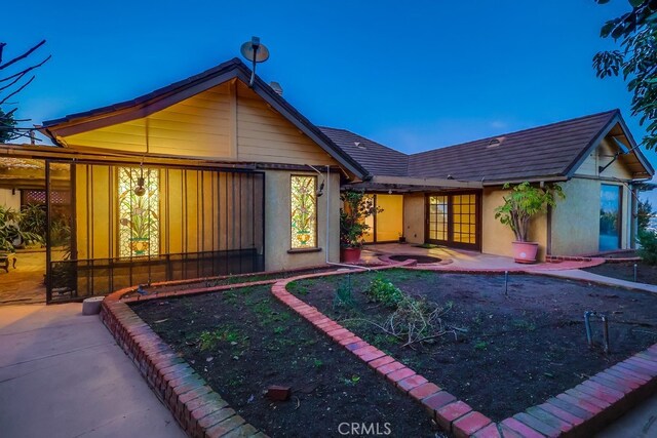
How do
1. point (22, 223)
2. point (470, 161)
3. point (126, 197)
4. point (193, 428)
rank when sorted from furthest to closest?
point (470, 161)
point (22, 223)
point (126, 197)
point (193, 428)

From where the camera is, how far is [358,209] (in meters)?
9.10

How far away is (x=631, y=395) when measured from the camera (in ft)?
7.66

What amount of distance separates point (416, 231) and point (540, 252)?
5.31 m

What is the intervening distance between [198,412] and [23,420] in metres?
1.43

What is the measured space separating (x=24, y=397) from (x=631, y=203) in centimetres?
1654

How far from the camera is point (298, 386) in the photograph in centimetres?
246

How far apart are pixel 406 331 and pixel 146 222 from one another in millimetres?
5559

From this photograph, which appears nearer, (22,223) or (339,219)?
(339,219)

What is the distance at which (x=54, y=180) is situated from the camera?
9023 millimetres

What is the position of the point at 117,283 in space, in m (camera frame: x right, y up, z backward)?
(-3.81, -1.17, -5.73)

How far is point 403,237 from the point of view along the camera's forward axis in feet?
48.5

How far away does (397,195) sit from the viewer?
49.1ft

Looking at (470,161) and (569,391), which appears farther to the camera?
(470,161)

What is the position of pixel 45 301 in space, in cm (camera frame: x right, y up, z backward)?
(-462, -134, -519)

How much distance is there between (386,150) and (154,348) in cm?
1515

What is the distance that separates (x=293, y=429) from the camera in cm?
198

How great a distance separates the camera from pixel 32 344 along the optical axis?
3582mm

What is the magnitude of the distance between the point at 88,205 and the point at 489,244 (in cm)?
1140

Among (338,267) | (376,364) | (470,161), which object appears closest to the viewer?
(376,364)

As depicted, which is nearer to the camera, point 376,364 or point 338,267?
point 376,364

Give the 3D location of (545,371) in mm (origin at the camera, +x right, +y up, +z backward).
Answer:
(1824, -1285, -2666)

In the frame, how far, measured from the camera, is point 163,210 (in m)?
6.94
